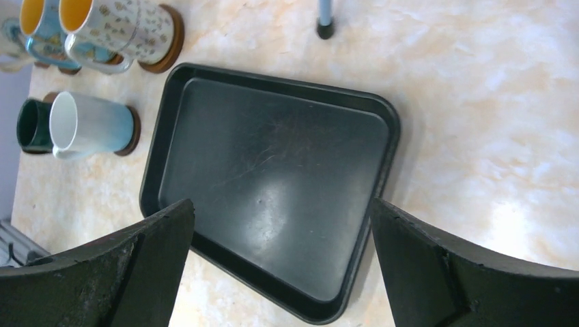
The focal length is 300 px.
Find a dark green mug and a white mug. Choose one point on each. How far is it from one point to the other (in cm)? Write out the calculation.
Dark green mug: pixel (34, 126), depth ~ 51.8 cm
White mug: pixel (92, 126), depth ~ 43.3 cm
Difference across the image ~ 16.2 cm
Depth difference = 51.8 - 43.3 = 8.5 cm
Straight-line distance = sqrt(difference across the image**2 + depth difference**2) = sqrt(16.2**2 + 8.5**2) = 18.3 cm
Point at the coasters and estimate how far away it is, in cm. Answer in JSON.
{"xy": [176, 41], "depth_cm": 44.8}
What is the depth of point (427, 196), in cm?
27.6
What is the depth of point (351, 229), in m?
0.308
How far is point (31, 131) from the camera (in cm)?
52.0
